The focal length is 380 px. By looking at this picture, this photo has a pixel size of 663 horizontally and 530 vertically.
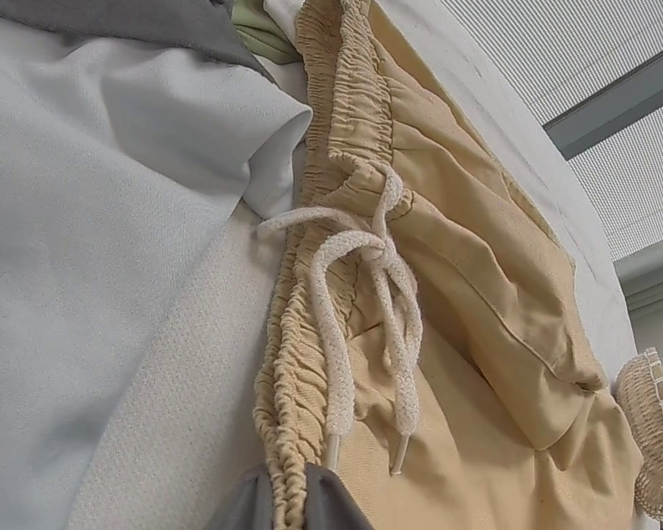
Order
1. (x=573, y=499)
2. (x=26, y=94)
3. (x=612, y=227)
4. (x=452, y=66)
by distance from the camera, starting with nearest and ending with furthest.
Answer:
(x=26, y=94) < (x=573, y=499) < (x=452, y=66) < (x=612, y=227)

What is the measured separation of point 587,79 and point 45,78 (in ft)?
5.161

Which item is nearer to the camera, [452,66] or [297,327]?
[297,327]

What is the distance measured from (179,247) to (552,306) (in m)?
0.166

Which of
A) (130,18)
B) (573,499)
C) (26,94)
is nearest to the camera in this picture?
(26,94)

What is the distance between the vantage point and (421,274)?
0.550 ft

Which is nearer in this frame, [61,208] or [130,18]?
[61,208]

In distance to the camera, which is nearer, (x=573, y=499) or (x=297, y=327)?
(x=297, y=327)

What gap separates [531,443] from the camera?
209 mm

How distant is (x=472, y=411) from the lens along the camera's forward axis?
0.186 m

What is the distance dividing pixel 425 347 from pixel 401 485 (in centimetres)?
6.3

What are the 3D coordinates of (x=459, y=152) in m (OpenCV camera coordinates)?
(0.061, -0.053, 0.174)

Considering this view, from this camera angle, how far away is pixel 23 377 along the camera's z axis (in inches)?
2.62

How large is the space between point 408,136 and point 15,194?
0.149 meters

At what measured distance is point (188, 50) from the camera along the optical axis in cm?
11.7

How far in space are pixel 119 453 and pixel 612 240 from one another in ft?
6.357

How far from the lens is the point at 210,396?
11.1 centimetres

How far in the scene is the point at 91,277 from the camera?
8.5cm

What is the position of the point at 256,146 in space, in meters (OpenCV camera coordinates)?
(-0.025, -0.041, 0.126)

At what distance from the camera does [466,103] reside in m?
0.438

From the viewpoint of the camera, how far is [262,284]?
142mm

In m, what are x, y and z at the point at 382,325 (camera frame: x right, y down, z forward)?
(0.019, 0.023, 0.142)

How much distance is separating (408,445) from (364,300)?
0.190 feet
